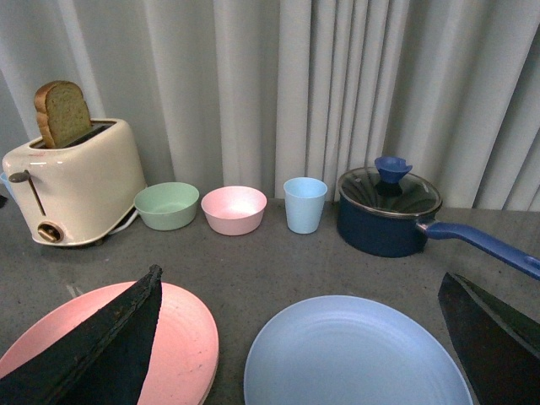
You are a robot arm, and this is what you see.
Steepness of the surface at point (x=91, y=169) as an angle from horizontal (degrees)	87
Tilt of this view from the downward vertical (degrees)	60
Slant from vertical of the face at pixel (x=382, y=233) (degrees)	4
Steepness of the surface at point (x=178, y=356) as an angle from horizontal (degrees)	4
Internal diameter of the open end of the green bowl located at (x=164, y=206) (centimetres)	10.6
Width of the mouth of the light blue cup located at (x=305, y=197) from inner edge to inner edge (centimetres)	7.3
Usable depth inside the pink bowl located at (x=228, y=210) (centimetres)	3.7
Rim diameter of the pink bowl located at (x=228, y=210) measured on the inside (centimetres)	10.4
